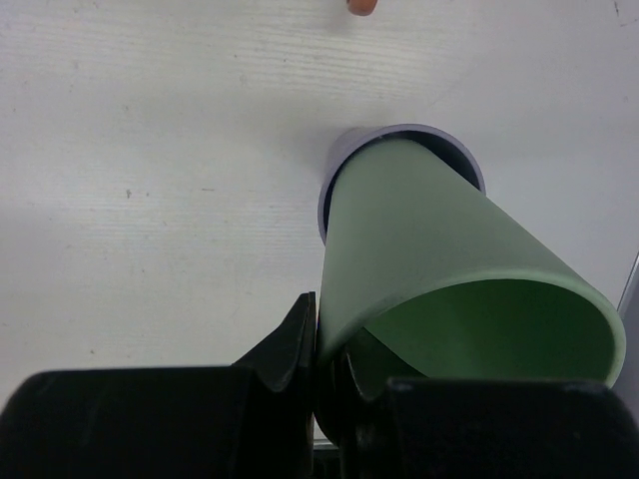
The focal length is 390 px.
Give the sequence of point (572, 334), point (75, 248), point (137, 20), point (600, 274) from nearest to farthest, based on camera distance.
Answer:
1. point (572, 334)
2. point (137, 20)
3. point (75, 248)
4. point (600, 274)

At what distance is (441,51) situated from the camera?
0.960 feet

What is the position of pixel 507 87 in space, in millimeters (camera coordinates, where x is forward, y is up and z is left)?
(307, 125, -142)

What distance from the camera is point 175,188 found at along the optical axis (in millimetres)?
312

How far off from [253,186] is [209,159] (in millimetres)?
39

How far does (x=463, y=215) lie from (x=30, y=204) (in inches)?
13.21

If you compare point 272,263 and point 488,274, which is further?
point 272,263

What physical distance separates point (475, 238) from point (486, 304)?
0.064m

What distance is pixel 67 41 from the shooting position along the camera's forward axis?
0.268 meters

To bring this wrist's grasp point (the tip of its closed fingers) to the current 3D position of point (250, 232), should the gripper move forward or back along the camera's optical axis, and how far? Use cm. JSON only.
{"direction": "forward", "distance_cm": 18.2}

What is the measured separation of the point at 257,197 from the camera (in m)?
0.321

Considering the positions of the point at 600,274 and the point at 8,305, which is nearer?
the point at 8,305

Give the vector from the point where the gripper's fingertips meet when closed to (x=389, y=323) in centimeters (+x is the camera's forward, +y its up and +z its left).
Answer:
(1.5, -1.5, -2.8)

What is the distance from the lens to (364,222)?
0.422ft

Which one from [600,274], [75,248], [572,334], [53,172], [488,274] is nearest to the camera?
[488,274]

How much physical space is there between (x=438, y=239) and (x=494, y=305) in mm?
65

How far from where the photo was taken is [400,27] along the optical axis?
28.4 cm

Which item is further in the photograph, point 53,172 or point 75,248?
point 75,248

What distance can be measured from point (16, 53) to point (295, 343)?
31.3cm

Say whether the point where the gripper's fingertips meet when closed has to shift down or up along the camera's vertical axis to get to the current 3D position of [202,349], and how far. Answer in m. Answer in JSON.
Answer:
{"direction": "down", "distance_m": 0.081}

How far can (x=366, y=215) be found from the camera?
13.2cm

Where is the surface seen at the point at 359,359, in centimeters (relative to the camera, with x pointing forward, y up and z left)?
(8.3, -2.4, -0.7)

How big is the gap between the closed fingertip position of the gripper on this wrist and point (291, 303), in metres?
0.218

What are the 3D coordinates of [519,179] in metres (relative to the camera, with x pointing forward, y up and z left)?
(0.337, 0.058, -0.166)

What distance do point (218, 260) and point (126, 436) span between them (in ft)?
1.043

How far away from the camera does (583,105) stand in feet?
1.045

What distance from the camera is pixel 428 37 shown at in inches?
11.35
